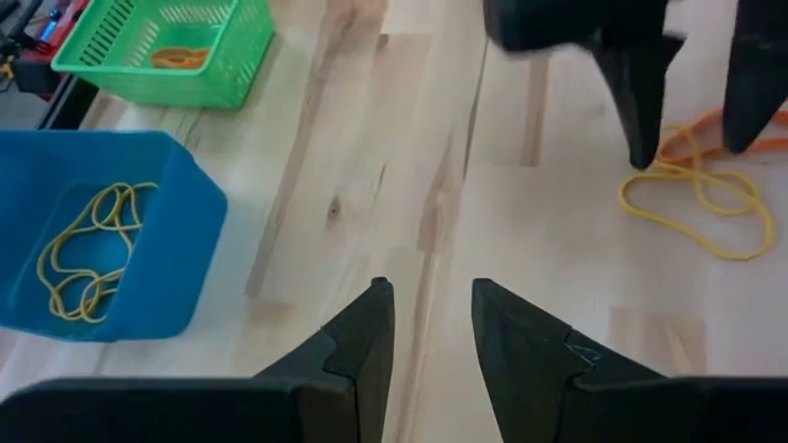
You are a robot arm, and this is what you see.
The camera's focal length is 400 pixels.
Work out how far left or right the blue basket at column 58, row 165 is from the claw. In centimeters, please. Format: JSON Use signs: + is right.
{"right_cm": -27.4}
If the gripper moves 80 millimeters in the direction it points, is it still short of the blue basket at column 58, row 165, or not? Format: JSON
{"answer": true}
